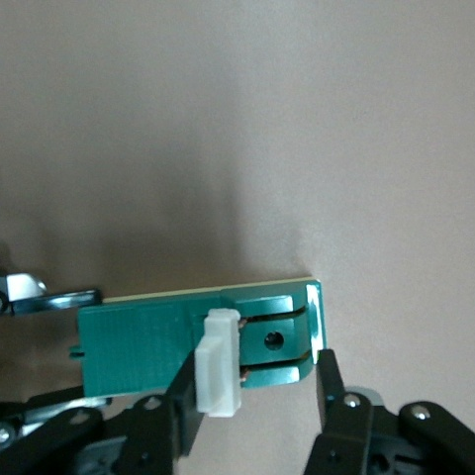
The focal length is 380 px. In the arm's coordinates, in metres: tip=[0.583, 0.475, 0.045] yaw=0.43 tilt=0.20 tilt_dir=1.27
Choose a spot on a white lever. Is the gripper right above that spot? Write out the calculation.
White lever: pixel (217, 361)
Where the gripper would land: (260, 372)
Gap right in the picture ~ -0.017 m
Gap up in the picture ~ 0.012 m
Picture right, in the arm's axes = (cos(yaw), sin(yaw)) = (cos(0.43), sin(0.43)) = (0.909, 0.417)
Picture up, in the arm's axes = (-sin(yaw), cos(yaw)) = (-0.417, 0.909)
Move = gap right * picture right + gap up * picture up = -0.017 * (0.909, 0.417) + 0.012 * (-0.417, 0.909) = (-0.020, 0.004) m
Target = tip + move = (0.583, 0.475) + (-0.020, 0.004) = (0.563, 0.479) m
Distance to move = sqrt((-0.020)**2 + 0.004**2) = 0.02040 m
Lined up (within 0.02 m)? 0.02040 >= 0.02, so no
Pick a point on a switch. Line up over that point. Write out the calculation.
Switch: pixel (145, 341)
Where the gripper would land: (260, 372)
Gap right in the picture ~ -0.053 m
Gap up in the picture ~ 0.012 m
Picture right, in the arm's axes = (cos(yaw), sin(yaw)) = (cos(0.43), sin(0.43)) = (0.909, 0.417)
Picture up, in the arm's axes = (-sin(yaw), cos(yaw)) = (-0.417, 0.909)
Move = gap right * picture right + gap up * picture up = -0.053 * (0.909, 0.417) + 0.012 * (-0.417, 0.909) = (-0.053, -0.011) m
Target = tip + move = (0.583, 0.475) + (-0.053, -0.011) = (0.530, 0.464) m
Distance to move = sqrt((-0.053)**2 + (-0.011)**2) = 0.054 m
Lined up before moving (within 0.02 m)? 0.054 >= 0.02, so no
